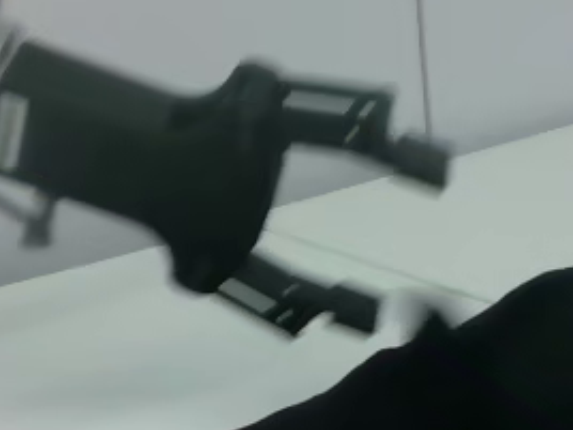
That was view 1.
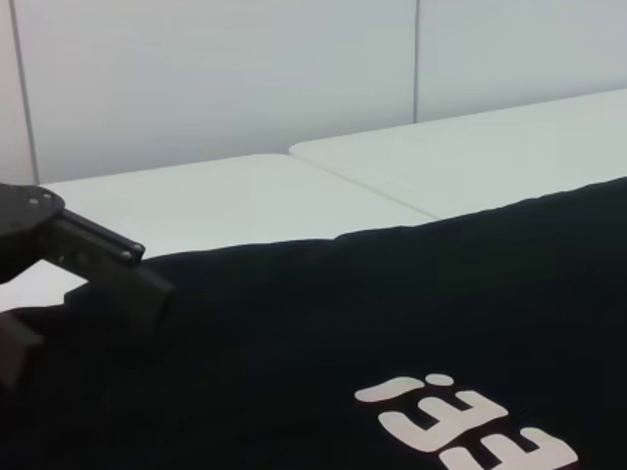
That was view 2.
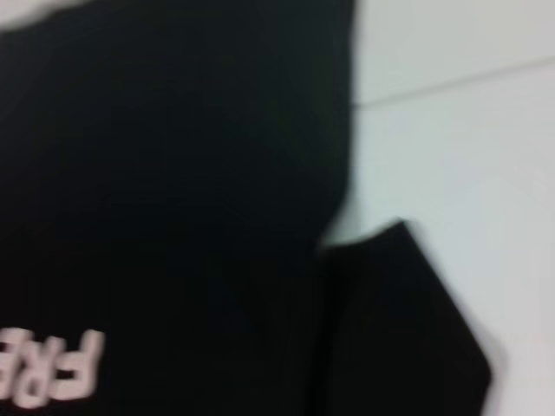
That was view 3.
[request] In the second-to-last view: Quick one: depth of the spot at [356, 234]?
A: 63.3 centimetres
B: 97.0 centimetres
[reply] A
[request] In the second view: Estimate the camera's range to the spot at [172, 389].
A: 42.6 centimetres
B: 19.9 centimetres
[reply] A
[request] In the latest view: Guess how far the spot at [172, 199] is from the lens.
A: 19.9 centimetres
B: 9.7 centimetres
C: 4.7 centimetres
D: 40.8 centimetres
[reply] D
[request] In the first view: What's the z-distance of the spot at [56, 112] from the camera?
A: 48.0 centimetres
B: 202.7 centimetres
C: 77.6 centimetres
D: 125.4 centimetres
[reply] A
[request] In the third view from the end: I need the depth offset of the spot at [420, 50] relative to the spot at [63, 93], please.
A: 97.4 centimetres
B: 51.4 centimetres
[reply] B
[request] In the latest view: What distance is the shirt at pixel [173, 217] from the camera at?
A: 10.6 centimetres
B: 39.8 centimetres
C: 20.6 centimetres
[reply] B
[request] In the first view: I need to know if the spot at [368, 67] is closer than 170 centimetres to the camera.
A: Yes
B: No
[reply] A
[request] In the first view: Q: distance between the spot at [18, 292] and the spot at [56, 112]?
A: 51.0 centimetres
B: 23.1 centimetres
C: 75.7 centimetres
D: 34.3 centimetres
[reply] D
